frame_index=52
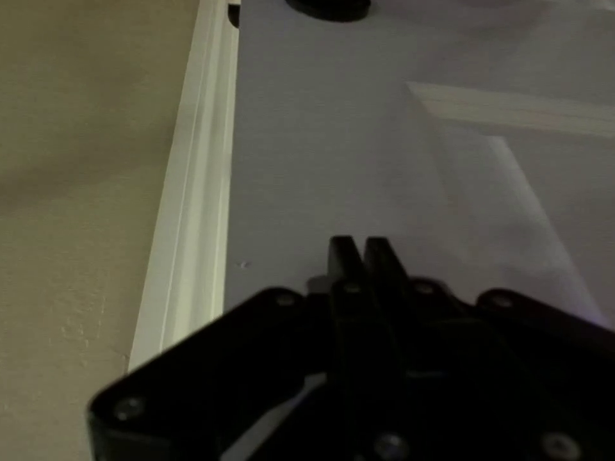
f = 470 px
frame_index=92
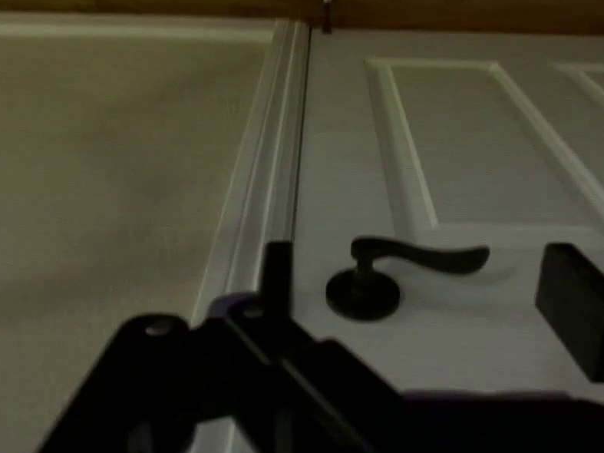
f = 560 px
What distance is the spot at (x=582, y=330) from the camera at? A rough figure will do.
The estimated depth of the spot at (x=582, y=330) from the camera is 14 cm.

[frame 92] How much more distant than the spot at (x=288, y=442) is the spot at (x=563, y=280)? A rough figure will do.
How much farther the spot at (x=563, y=280) is than the spot at (x=288, y=442) from the camera: 5 cm.

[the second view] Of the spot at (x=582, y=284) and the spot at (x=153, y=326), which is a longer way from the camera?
Measured from the camera, the farther of the spot at (x=582, y=284) and the spot at (x=153, y=326) is the spot at (x=582, y=284).

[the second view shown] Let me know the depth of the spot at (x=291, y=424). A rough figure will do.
The scene depth at the spot at (x=291, y=424) is 10 cm.

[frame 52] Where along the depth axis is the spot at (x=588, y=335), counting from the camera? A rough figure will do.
The spot at (x=588, y=335) has a depth from the camera of 11 cm.

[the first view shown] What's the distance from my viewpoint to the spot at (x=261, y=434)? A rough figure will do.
The photo places the spot at (x=261, y=434) at a depth of 11 cm.

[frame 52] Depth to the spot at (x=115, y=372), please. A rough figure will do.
The depth of the spot at (x=115, y=372) is 34 cm.

